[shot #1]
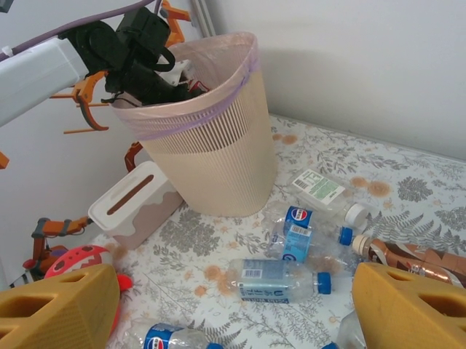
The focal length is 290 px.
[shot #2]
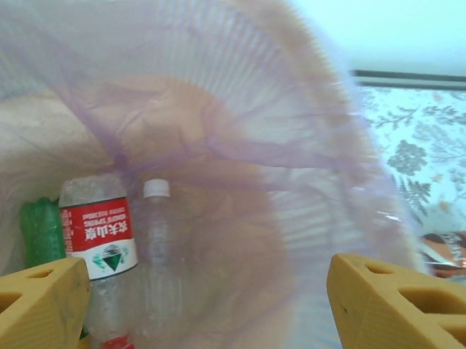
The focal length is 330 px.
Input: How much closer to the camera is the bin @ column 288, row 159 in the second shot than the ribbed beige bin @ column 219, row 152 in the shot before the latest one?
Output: 29.9 centimetres
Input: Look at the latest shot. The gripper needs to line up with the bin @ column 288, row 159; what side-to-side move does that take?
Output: right: 4.6 centimetres
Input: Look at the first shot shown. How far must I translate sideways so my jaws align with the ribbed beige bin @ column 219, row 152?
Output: left: 2.5 centimetres
